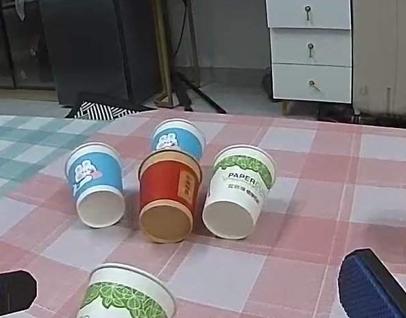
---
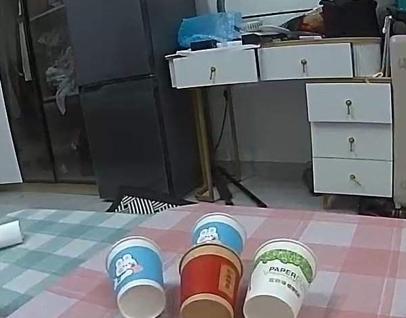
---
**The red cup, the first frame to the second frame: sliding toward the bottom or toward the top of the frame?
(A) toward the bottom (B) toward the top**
(A)

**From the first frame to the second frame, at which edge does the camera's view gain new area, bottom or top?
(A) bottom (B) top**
(B)

